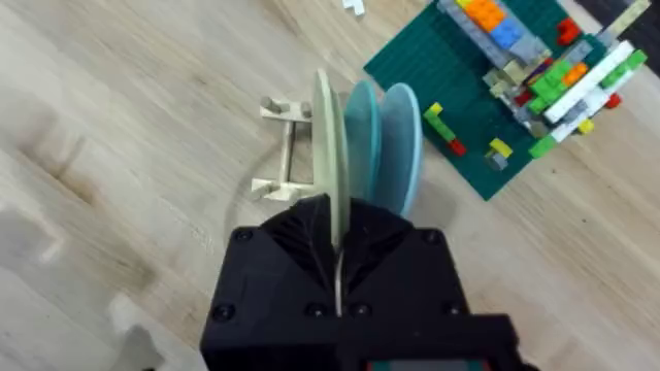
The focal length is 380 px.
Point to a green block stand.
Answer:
(485,114)

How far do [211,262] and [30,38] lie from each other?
0.243 metres

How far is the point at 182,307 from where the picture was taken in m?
0.337

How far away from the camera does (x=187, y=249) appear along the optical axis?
0.333 meters

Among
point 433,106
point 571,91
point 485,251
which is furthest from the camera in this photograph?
point 485,251

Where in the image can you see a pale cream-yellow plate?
(328,145)

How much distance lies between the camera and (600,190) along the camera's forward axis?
0.339 meters

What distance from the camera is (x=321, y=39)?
0.322 meters

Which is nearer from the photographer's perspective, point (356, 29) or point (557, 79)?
point (557, 79)

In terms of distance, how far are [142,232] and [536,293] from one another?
358mm

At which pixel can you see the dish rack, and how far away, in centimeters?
(286,146), 32.0 centimeters

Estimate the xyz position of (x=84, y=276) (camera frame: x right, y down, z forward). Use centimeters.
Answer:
(-22.1, 8.6, 33.3)

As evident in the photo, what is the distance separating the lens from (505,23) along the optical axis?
0.254m

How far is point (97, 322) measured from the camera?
33.6 cm

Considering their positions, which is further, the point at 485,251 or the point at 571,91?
the point at 485,251

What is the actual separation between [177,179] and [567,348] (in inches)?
15.20

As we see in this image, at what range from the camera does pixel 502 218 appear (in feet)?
1.109

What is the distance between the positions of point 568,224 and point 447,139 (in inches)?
5.55

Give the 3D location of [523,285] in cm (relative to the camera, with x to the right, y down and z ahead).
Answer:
(17.2, 9.7, 34.3)

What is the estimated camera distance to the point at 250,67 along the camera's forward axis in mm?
323
